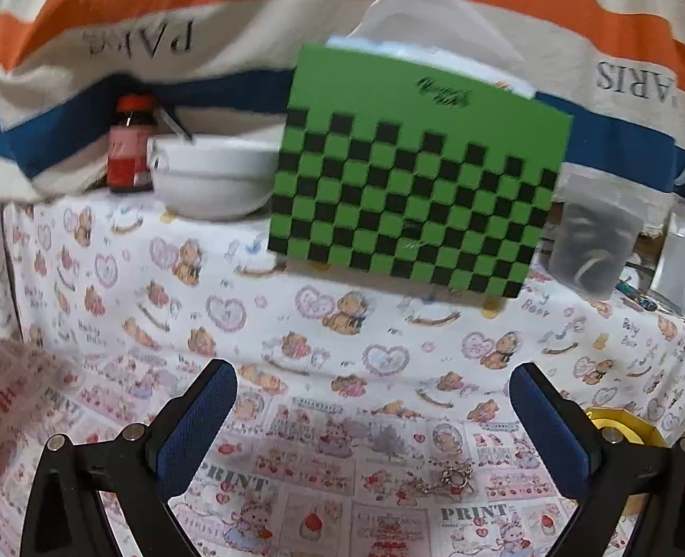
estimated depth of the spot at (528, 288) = 23 centimetres
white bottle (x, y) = not in the image
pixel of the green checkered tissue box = (415, 179)
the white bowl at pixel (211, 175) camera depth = 20 centimetres
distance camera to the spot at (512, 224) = 18 centimetres
